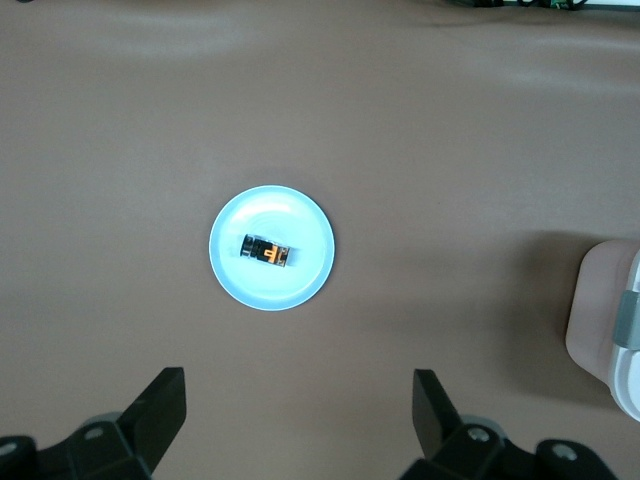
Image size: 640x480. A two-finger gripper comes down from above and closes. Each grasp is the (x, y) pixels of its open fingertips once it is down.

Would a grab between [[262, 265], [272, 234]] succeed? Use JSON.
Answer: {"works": true}

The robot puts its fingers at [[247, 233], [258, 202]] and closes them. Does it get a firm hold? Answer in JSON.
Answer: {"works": false, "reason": "finger_hits_object"}

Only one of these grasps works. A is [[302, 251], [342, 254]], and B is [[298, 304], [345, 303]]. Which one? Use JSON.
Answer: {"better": "A", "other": "finger_hits_object"}

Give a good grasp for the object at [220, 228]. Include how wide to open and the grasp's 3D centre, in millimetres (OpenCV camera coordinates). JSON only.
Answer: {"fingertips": [[248, 184], [259, 213]], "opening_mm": 47, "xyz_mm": [-104, -69, 586]}

